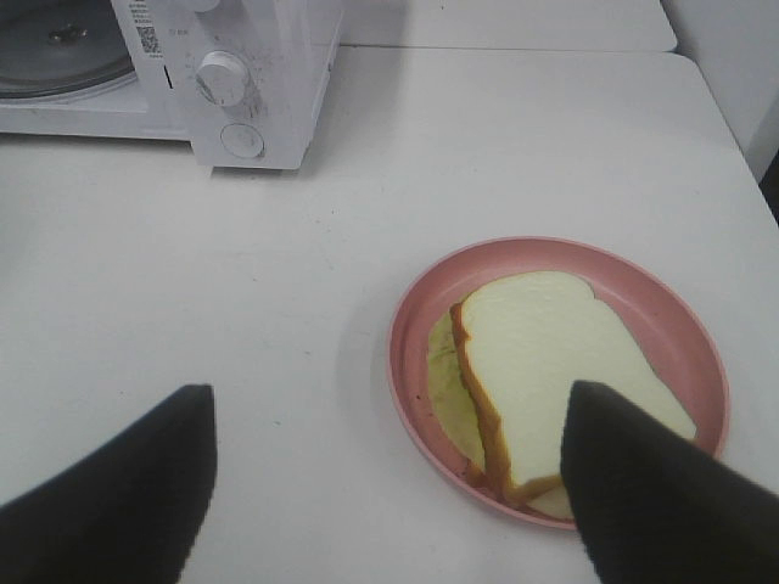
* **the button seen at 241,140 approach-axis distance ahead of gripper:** 0.42 m
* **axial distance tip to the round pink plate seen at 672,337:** 0.26 m
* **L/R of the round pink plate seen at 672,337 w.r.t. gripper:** right
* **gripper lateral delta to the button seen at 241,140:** left by 0.12 m
